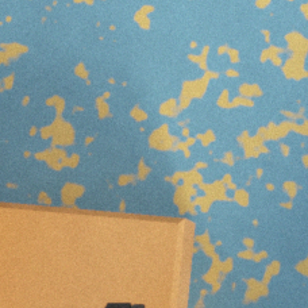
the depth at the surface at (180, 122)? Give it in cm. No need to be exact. Somewhere near 15 centimeters.
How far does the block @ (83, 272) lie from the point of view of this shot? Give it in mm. 126 millimeters, roughly.
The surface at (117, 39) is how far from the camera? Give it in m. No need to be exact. It's about 0.16 meters away.
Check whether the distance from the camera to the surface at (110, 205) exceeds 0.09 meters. yes
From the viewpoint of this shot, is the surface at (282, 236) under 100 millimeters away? no
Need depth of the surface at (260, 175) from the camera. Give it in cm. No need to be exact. Approximately 15 centimeters.
